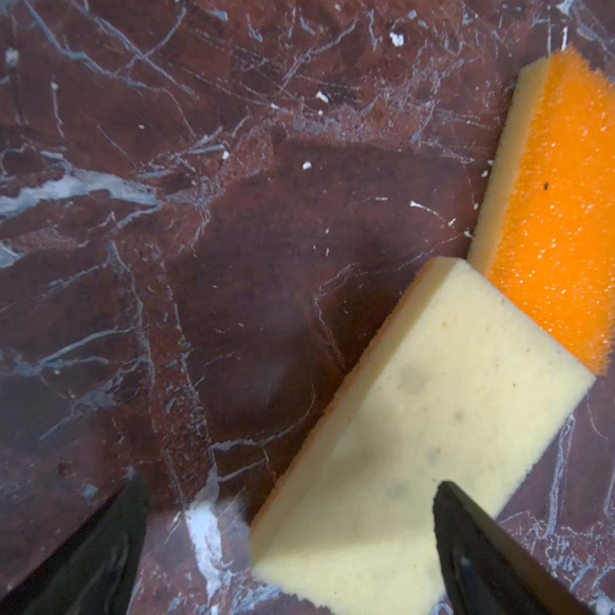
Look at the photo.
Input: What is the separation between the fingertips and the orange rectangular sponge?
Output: 157 millimetres
